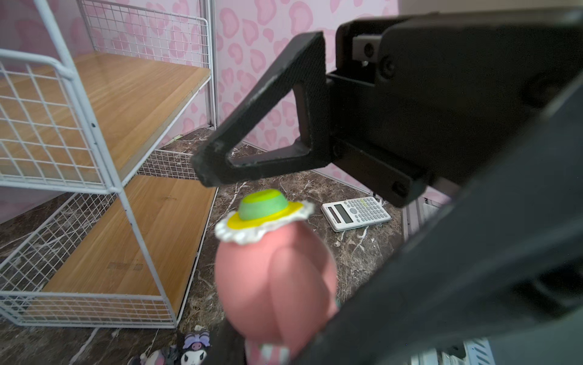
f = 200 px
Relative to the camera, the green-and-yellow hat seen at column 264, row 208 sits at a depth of 0.066 meters.
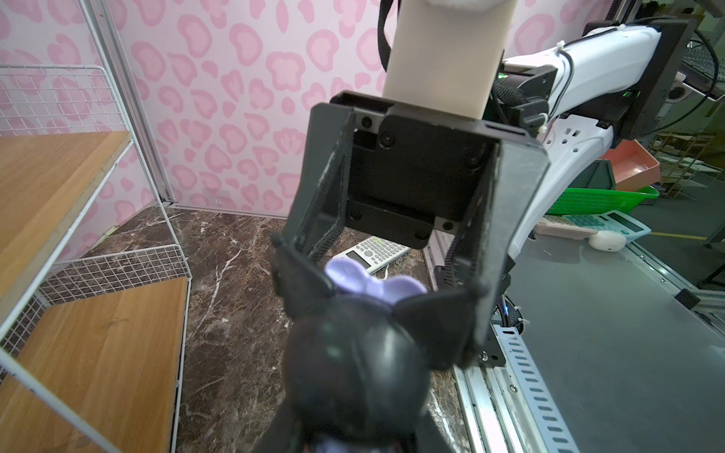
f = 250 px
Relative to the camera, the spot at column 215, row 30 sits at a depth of 0.543 meters.
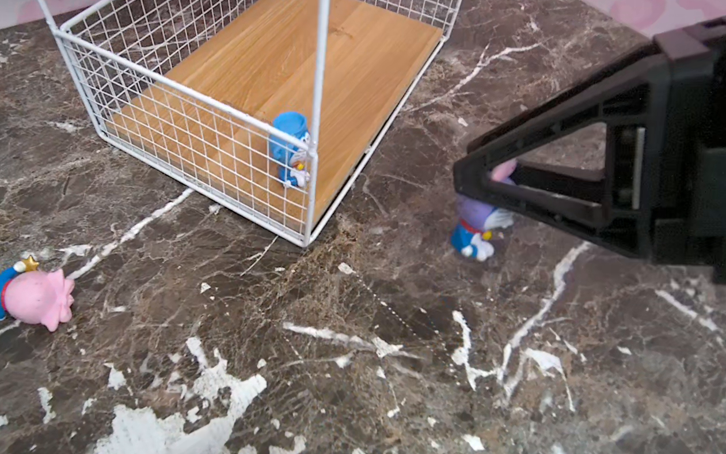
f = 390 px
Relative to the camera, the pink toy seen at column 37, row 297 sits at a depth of 0.191 meters.
